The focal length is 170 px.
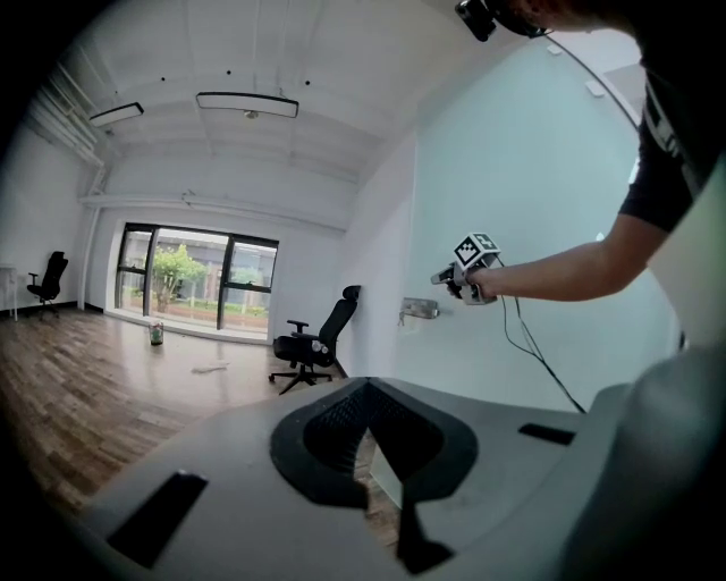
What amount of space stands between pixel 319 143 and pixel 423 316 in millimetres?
3107

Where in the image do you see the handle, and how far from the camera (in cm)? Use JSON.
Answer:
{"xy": [420, 306], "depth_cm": 68.0}

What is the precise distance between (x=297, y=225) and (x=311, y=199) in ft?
1.699

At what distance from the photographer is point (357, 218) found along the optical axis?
2349 millimetres

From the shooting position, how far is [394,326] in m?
1.201

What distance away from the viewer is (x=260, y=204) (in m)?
2.397

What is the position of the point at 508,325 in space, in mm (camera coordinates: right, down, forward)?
(423, 99, 412)

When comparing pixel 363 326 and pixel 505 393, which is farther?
pixel 363 326

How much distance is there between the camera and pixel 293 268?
2.817 meters

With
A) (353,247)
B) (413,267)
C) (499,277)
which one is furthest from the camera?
(353,247)

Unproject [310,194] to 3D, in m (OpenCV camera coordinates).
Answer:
(-0.951, -1.694, 2.676)

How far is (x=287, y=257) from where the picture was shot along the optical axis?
2.781 m

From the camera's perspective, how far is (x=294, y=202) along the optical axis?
2.593 metres

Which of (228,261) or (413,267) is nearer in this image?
(413,267)

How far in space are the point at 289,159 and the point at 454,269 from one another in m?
3.464

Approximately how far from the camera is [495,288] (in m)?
0.334

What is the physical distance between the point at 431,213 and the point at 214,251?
3.558 m

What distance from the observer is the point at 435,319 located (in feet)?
2.212
